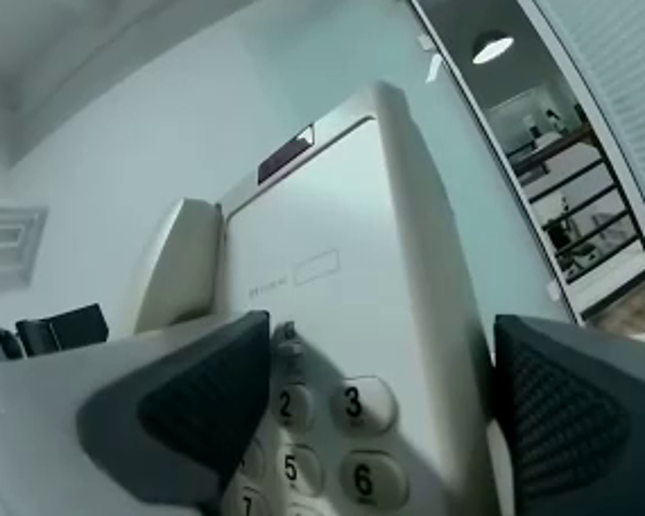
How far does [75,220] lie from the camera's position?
6.824 feet

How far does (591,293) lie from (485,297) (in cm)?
69.1

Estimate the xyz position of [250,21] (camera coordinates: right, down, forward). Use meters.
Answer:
(-0.456, -1.277, 1.598)

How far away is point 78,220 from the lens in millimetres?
2075

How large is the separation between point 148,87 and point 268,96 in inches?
32.57

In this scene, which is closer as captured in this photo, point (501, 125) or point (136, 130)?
point (136, 130)

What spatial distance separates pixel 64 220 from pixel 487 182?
2.60 m

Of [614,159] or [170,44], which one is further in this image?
[170,44]

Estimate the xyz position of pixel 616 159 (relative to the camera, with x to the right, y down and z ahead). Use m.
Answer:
(0.647, -0.175, 0.566)

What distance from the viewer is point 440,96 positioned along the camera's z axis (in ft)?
4.66

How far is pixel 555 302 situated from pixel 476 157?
0.80 meters

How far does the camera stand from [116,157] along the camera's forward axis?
193.0 cm

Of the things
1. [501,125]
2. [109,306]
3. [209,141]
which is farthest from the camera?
[501,125]

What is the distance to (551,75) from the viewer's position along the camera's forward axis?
2910 mm

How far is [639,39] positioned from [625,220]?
187.7 cm

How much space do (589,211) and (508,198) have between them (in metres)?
0.79

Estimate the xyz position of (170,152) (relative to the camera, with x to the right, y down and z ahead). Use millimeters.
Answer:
(-869, -546, 1821)

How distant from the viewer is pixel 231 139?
1.71 metres

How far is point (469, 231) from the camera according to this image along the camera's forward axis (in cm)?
149.5

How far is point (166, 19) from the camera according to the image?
1769 mm

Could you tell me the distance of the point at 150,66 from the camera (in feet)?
5.91

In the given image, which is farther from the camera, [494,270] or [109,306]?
[109,306]

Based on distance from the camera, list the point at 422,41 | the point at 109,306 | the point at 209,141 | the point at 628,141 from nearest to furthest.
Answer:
the point at 628,141 < the point at 422,41 < the point at 209,141 < the point at 109,306
